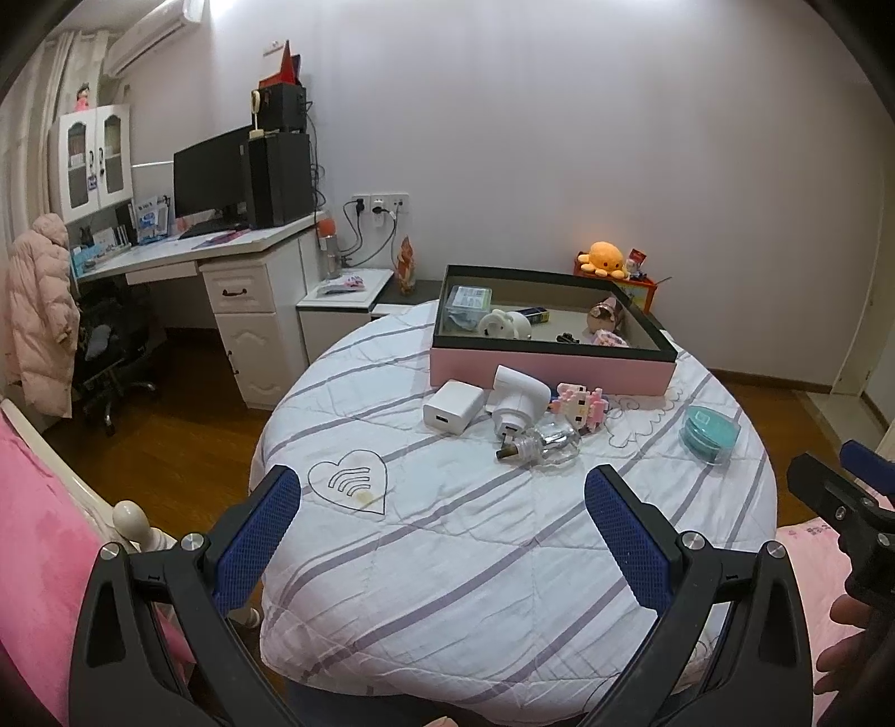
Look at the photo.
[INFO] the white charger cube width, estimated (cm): 6
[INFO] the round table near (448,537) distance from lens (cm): 22
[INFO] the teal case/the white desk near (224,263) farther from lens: white desk
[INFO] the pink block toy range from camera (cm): 30
